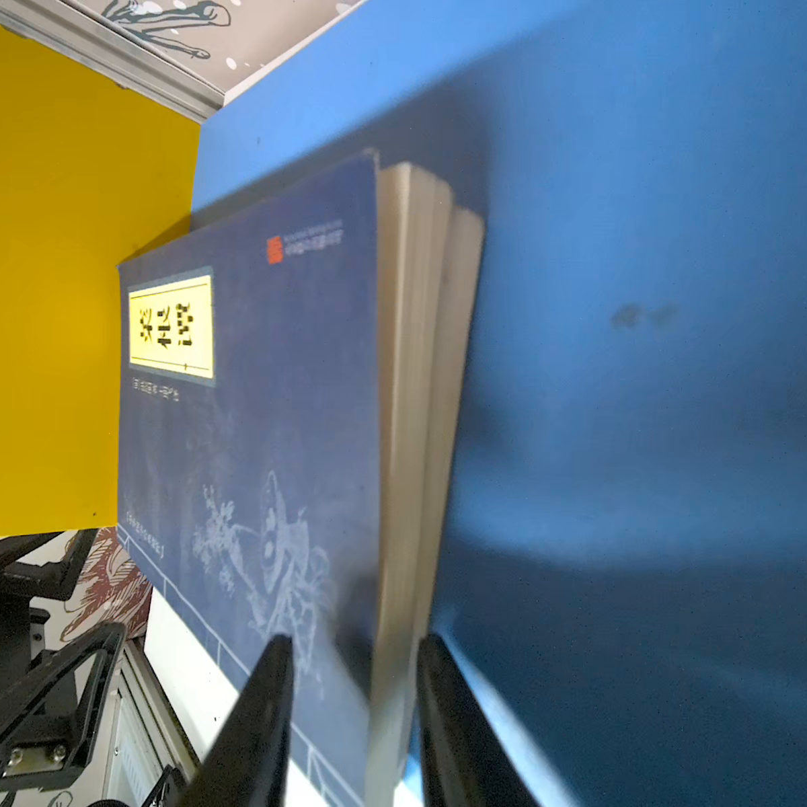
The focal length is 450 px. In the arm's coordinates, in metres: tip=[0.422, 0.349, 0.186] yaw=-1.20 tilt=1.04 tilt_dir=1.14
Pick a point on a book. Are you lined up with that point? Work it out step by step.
Book: pixel (296, 317)
Where the gripper would land if lowered straight down: (350, 655)
Offset right in the image ≈ -0.005 m
Offset up in the image ≈ 0.069 m
Image right, in the arm's axes = (cos(yaw), sin(yaw)) = (cos(-1.20), sin(-1.20)) = (0.362, -0.932)
Image up, in the arm's axes = (-sin(yaw), cos(yaw)) = (0.932, 0.362)
Move = offset right · image right + offset up · image up = -0.005 · (0.362, -0.932) + 0.069 · (0.932, 0.362) = (0.062, 0.030) m
New position = tip + move = (0.422, 0.349) + (0.062, 0.030) = (0.484, 0.379) m
Length of the move = √(0.062² + 0.030²) = 0.069 m
Lined up (within 0.02 m)? 0.069 ≥ 0.02, so no
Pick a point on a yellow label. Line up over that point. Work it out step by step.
Yellow label: pixel (170, 312)
Where the gripper would land if lowered straight down: (350, 655)
Offset right in the image ≈ -0.086 m
Offset up in the image ≈ 0.094 m
Image right, in the arm's axes = (cos(yaw), sin(yaw)) = (cos(-1.20), sin(-1.20)) = (0.362, -0.932)
Image up, in the arm's axes = (-sin(yaw), cos(yaw)) = (0.932, 0.362)
Move = offset right · image right + offset up · image up = -0.086 · (0.362, -0.932) + 0.094 · (0.932, 0.362) = (0.056, 0.114) m
New position = tip + move = (0.422, 0.349) + (0.056, 0.114) = (0.478, 0.463) m
Length of the move = √(0.056² + 0.114²) = 0.127 m
Lined up to begin with (within 0.02 m)? 0.127 ≥ 0.02, so no
